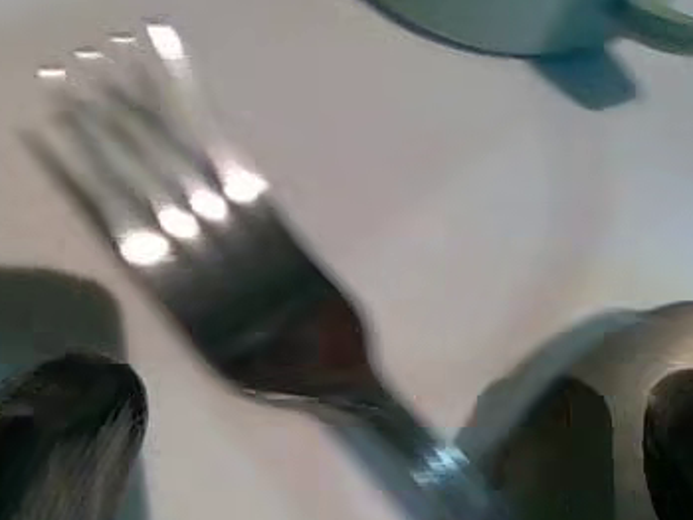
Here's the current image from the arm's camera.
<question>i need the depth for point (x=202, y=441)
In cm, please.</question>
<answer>12.7 cm</answer>
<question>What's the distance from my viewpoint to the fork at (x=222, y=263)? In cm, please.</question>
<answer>14.5 cm</answer>
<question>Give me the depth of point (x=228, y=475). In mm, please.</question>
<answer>124 mm</answer>
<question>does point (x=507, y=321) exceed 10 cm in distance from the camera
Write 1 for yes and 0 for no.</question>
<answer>1</answer>
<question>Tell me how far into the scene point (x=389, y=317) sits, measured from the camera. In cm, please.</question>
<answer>14.2 cm</answer>
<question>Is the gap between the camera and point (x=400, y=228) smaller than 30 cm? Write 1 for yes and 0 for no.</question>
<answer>1</answer>
